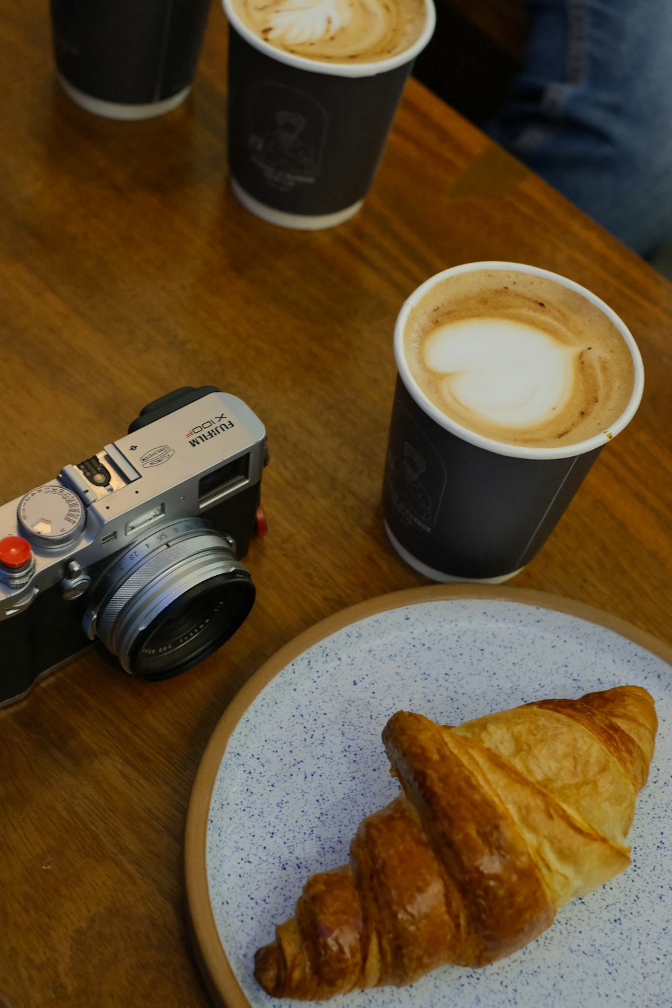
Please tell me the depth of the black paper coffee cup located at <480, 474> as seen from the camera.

Estimated at 52.7cm.

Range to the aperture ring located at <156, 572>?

The depth is 51.3cm.

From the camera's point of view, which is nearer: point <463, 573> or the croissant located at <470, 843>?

Going with the croissant located at <470, 843>.

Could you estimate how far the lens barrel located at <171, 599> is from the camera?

I'd say 51.3cm.

